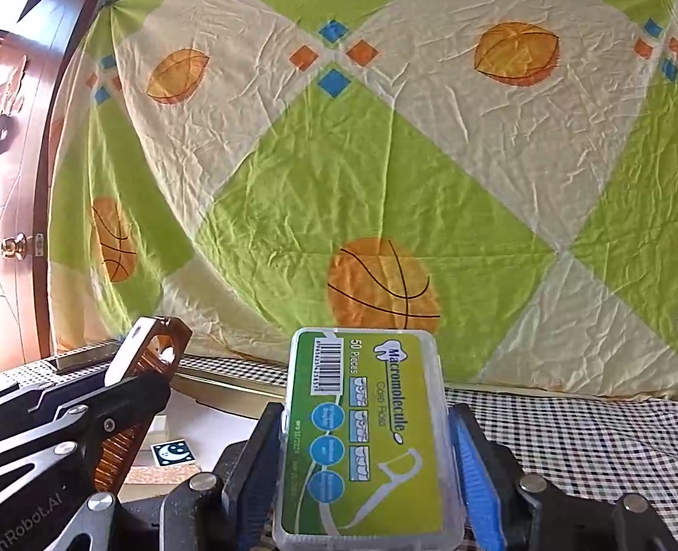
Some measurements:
What's the 3D distance the point at (595,209) to the point at (435,507)? Answer: 47.5 cm
Does the point at (595,209) lie farther from the camera than the point at (198,220)? Answer: no
How far does the point at (510,40) lie from the point of view of this shot? Answer: 41.3 cm
Answer this for the image: the point at (586,251) closer to the camera than the point at (466,490)? Answer: no
Check whether the point at (435,507) lies at a greater depth than the point at (665,308). Answer: no
How distant is the point at (586,251) from the point at (665,308)? Answer: 16.1 cm
